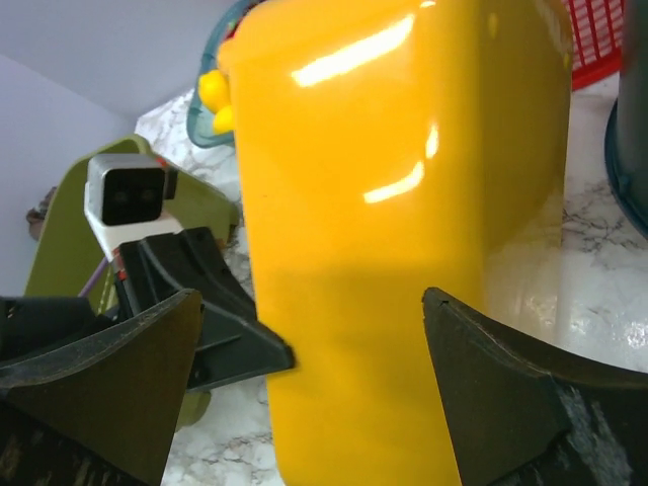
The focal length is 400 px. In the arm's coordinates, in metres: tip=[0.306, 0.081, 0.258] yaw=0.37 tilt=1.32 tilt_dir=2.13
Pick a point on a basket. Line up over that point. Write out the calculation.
Basket: at (597, 19)
Where the gripper would land: (373, 318)
Offset right in the image ≈ 0.141 m
Offset up in the image ≈ 0.281 m
Image right, in the arm's axes = (cos(yaw), sin(yaw)) = (cos(0.37), sin(0.37)) = (0.932, 0.362)
Image up, in the arm's axes = (-sin(yaw), cos(yaw)) = (-0.362, 0.932)
Move = offset right × image right + offset up × image up = 0.141 × (0.932, 0.362) + 0.281 × (-0.362, 0.932) = (0.030, 0.313) m
Goal = tip + move = (0.306, 0.081) + (0.030, 0.313) = (0.336, 0.394) m
Distance to move = √(0.030² + 0.313²) = 0.314 m
Lined up to begin with (within 0.02 m)? 0.314 ≥ 0.02, so no
